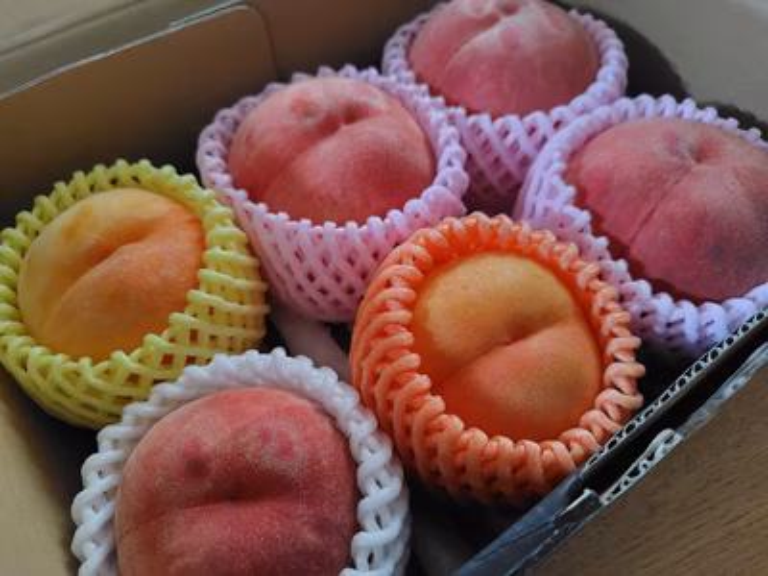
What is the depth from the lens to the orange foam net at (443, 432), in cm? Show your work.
Edges: (349, 366), (642, 366)
Physical span across the line of sight: about 11.0 cm
Span in pixels = 642 - 349 = 293 px
Focal length: about 510 px
Distance from the camera = focal length * physical span / span in pixels = 510 * 11.0 / 293 = 19.1 cm
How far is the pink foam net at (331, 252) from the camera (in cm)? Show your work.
Edges: (270, 287), (446, 118)
Physical span across the line of sight: about 10.9 cm
Span in pixels = sqrt((446 - 270)^2 + (287 - 118)^2) = 244 px
Distance from the camera = focal length * physical span / span in pixels = 510 * 10.9 / 244 = 22.8 cm
